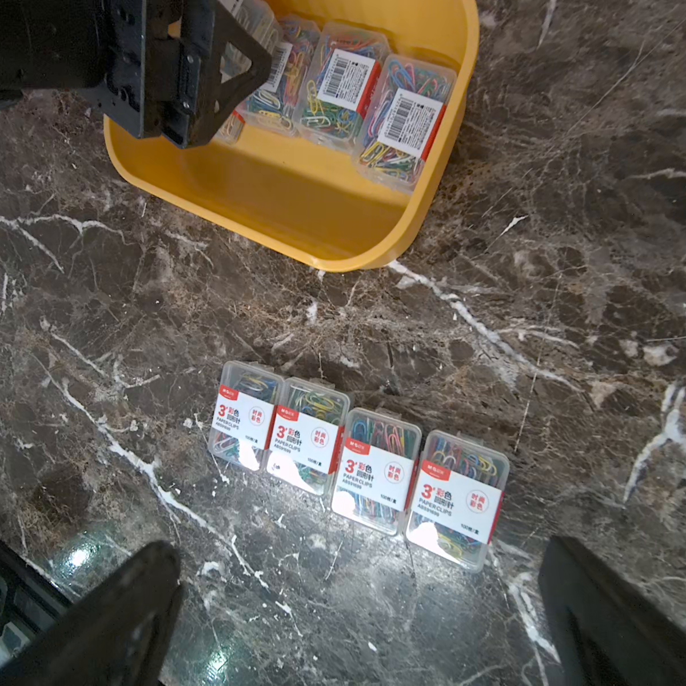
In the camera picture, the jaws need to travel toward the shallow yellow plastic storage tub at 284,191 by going up.
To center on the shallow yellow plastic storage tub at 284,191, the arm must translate left.
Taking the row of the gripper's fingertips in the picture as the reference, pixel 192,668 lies below it.
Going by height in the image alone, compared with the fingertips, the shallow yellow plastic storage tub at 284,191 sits higher.
